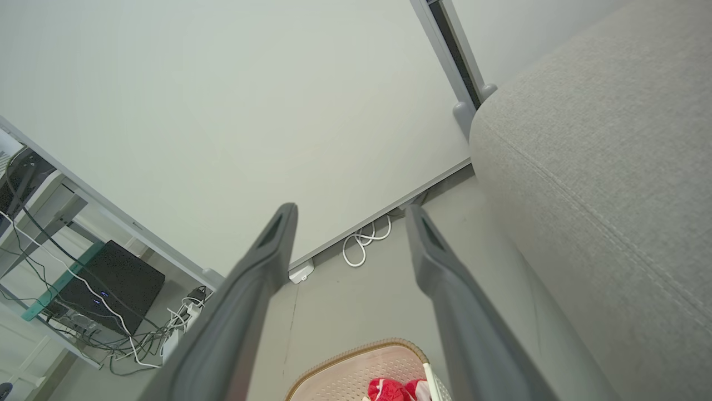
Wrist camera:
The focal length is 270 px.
Prompt: Looking at this photo, what's the depth of the spot at pixel (132, 300) (centimeters)?
Response: Estimated at 176.8 centimeters.

Prompt: the basket at (345, 372) further than 30 centimeters from cam
True or false?
Response: True

Prompt: How much distance separates the camera from the spot at pixel (232, 43) (centimeters)?
Response: Around 59.0 centimeters.

Prompt: which is deeper the spot at pixel (567, 357) or the spot at pixel (112, 251)
Response: The farther one is the spot at pixel (112, 251).

